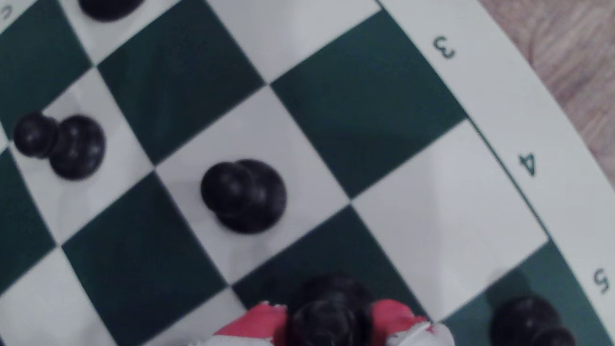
Q: Find the depth of the point at 302,139. Tell me briefly.
A: It's about 15.0 cm away.
Q: What's the length of the vector from the point at 451,261 to the point at 308,220? Tell me briefly.
A: About 3.7 cm.
Q: Is the point at 451,261 or is the point at 74,16 the farther one from the camera? Tell me briefly.
A: The point at 74,16 is the more distant one.
Q: Can you tell how far the point at 209,68 is from the camera? Tell me briefly.
A: About 15.6 cm from the camera.
Q: How far is the point at 308,220 from where the picture was taken? Tell me briefly.
A: I'd estimate 14.7 cm.
Q: How far does the point at 209,68 sit from the point at 302,139? Tell me briefly.
A: Best guess: 3.3 cm.
Q: Checking: how far is the point at 249,115 from my camera right now? Tell me briefly.
A: Maybe 15.3 cm.
Q: how far away is the point at 431,180 from the camera in this shot
Tell me briefly.
A: Roughly 14.5 cm from the viewpoint.
